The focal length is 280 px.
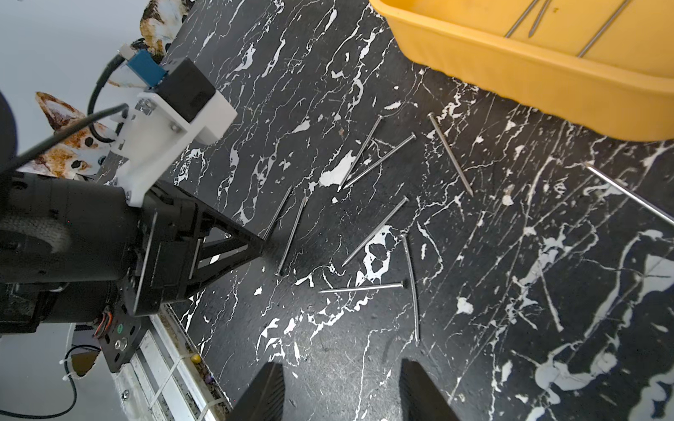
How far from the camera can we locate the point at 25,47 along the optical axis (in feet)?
1.545

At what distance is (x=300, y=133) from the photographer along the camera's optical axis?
0.307 m

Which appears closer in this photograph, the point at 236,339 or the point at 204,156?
the point at 236,339

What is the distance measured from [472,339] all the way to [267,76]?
34.6 cm

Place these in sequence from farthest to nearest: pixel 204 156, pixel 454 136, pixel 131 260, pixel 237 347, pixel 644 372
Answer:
pixel 204 156
pixel 237 347
pixel 454 136
pixel 131 260
pixel 644 372

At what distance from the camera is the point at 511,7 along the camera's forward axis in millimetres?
226

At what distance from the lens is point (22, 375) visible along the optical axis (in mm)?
449

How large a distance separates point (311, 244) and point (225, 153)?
182 mm

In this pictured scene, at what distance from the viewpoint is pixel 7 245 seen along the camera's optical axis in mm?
154

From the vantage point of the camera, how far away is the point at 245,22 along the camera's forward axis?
42.5 cm

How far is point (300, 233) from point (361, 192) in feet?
0.228

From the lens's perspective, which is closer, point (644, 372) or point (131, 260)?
point (644, 372)

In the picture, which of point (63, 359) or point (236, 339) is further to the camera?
point (63, 359)

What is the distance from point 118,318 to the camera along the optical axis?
0.355m

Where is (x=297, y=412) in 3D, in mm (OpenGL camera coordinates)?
(-31, -150, -223)

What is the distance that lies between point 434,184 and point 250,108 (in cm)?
25.4

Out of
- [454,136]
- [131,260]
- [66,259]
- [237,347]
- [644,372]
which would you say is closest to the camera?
[644,372]

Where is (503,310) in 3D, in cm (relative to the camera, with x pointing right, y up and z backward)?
(10.6, -5.9, -17.7)

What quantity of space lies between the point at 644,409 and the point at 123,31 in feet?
2.633

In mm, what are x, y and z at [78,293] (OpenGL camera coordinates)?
(-315, -94, -347)

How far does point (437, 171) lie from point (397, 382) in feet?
0.487

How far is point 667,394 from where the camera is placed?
0.444 ft

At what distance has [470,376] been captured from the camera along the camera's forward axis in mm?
176
